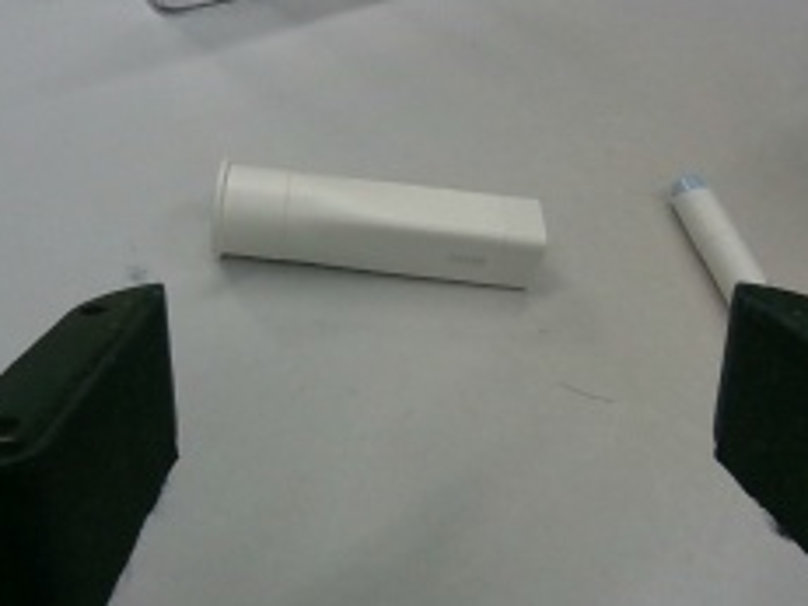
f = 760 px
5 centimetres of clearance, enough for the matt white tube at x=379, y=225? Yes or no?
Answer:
Yes.
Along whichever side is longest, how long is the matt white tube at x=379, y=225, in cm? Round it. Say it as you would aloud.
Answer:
Nine centimetres.
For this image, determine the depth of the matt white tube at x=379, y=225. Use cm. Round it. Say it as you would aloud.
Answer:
Twenty centimetres.
